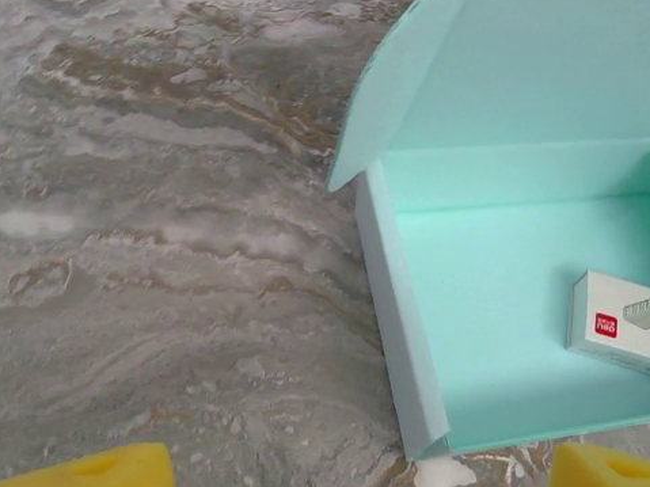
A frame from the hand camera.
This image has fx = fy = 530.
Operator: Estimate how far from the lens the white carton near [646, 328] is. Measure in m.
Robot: 0.193 meters
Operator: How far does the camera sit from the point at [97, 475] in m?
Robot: 0.077 meters
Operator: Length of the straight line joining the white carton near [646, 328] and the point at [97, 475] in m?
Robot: 0.194 meters
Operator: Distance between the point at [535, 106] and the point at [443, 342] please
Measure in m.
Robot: 0.091 meters
